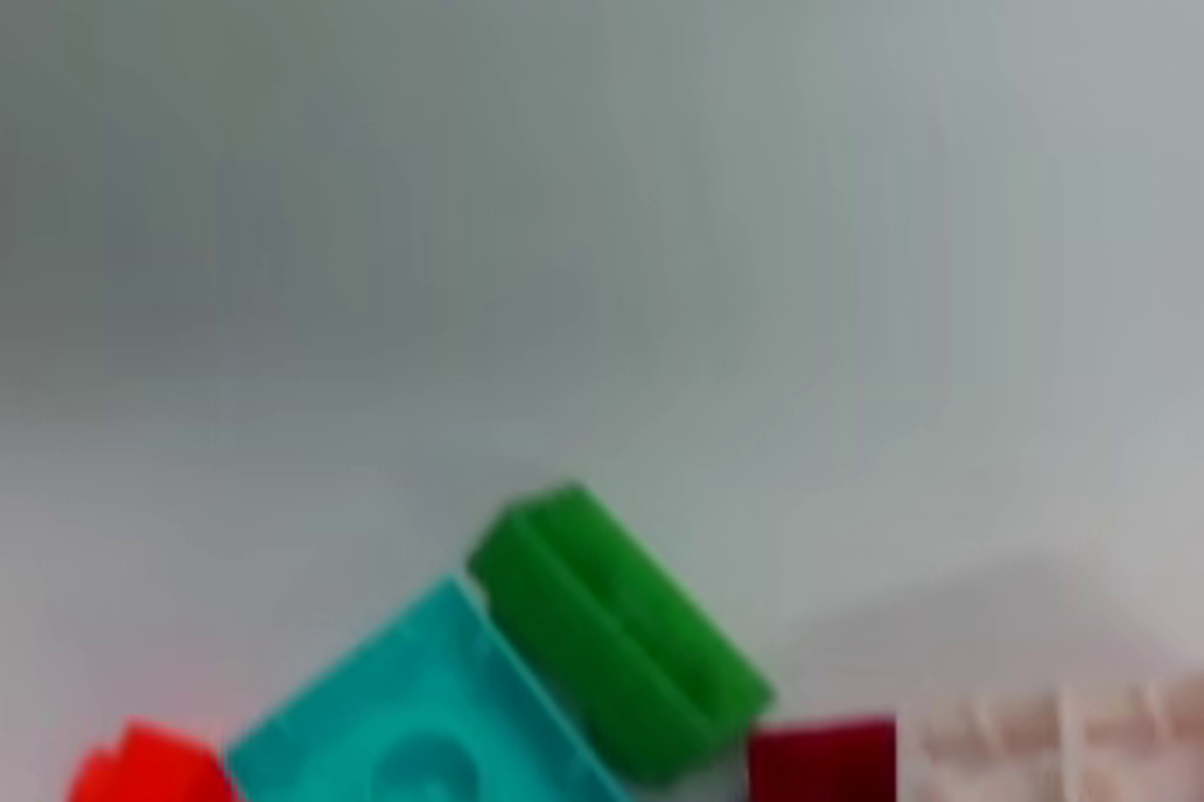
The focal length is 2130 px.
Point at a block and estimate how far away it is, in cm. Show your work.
Position in the image: (586, 604)
Opposite edges: (501, 516), (715, 752)
Size in the image = √((715 − 501)² + (752 − 516)²) = 319 px
Physical size ≈ 3.2 cm
Distance = focal length × physical size ÷ size in the image = 2130 × 3.2 ÷ 319 = 21.4 cm
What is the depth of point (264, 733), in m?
0.224
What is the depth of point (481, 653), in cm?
22.3
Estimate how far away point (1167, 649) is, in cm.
21.9
